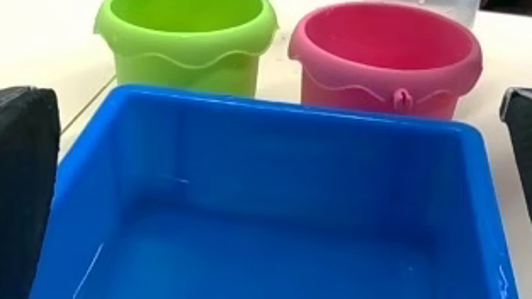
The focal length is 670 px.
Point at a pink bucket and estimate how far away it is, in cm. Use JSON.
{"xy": [400, 41], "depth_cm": 44.5}
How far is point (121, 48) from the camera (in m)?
0.400
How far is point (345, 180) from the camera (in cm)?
34.9
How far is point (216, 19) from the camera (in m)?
0.481
